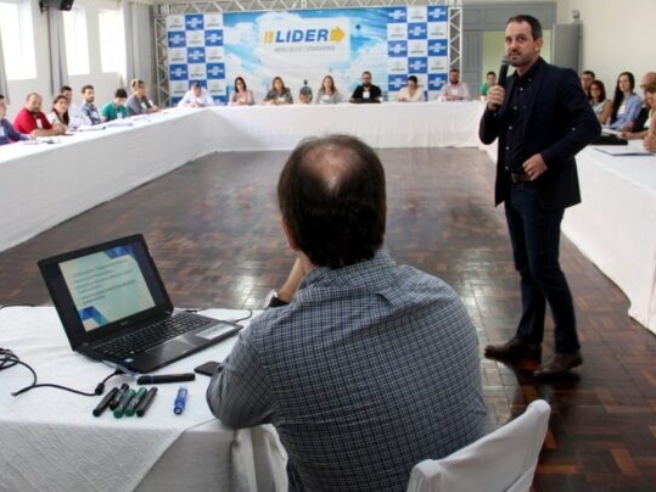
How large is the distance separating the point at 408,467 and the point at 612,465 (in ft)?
5.18

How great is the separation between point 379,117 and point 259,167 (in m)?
2.58

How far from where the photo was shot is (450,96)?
498 inches

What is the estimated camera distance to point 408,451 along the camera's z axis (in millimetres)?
1263

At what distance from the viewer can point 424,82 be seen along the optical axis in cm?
1420

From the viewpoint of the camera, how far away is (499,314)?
4.11 meters

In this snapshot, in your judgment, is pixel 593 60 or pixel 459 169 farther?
pixel 593 60

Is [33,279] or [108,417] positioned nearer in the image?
[108,417]

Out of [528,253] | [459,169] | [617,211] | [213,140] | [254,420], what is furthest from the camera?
[213,140]

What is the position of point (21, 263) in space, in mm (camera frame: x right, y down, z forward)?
(-2025, 117, 5236)

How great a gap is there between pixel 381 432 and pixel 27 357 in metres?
0.97

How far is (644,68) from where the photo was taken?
10710mm

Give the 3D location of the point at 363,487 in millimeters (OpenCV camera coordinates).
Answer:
(55, 380, 1285)

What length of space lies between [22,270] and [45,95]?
258 inches

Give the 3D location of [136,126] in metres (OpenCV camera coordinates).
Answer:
(-2.06, -1.29, 8.61)

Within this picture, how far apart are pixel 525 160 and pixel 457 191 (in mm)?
4671

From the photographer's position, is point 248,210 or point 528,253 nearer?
point 528,253

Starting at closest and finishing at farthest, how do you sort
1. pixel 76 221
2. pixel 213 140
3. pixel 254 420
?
pixel 254 420 → pixel 76 221 → pixel 213 140

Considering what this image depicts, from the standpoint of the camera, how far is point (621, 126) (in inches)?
353

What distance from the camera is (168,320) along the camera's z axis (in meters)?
2.02

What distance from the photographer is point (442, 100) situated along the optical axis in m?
12.5

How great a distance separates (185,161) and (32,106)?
2.67 meters

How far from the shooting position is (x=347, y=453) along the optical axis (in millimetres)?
1265
